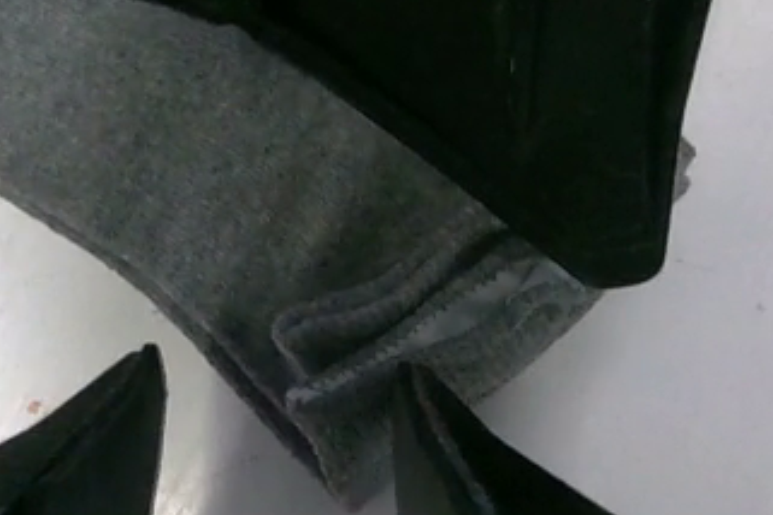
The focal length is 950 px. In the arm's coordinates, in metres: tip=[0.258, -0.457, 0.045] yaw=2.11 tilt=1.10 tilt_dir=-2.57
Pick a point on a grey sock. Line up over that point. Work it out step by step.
Grey sock: at (299, 244)
Where the gripper would land: (291, 394)
Offset right in the picture ≈ 0.001 m
Offset up in the picture ≈ 0.029 m
Picture right, in the arm's axes = (cos(yaw), sin(yaw)) = (cos(2.11), sin(2.11)) = (-0.513, 0.858)
Picture up, in the arm's axes = (-sin(yaw), cos(yaw)) = (-0.858, -0.513)
Move = offset right * picture right + offset up * picture up = 0.001 * (-0.513, 0.858) + 0.029 * (-0.858, -0.513) = (-0.025, -0.014) m
Goal = tip + move = (0.258, -0.457) + (-0.025, -0.014) = (0.233, -0.471) m
Distance to move = sqrt((-0.025)^2 + (-0.014)^2) = 0.029 m
Lined up already (within 0.02 m)? 0.029 >= 0.02, so no
